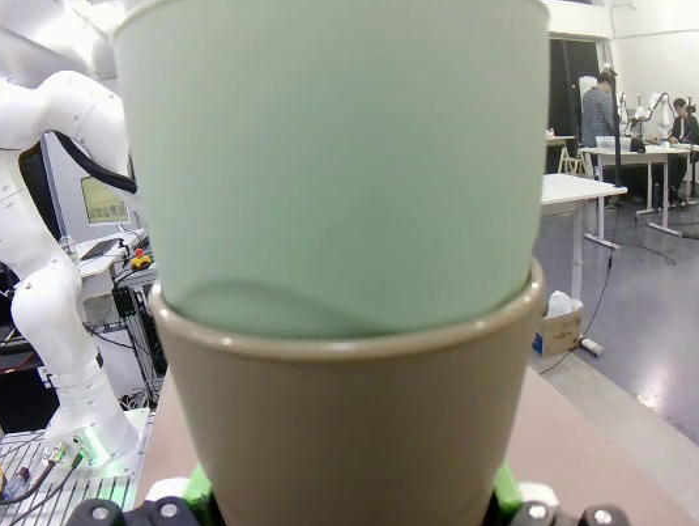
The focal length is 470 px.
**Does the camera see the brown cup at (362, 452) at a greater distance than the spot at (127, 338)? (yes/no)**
no

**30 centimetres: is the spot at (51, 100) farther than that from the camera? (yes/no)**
yes

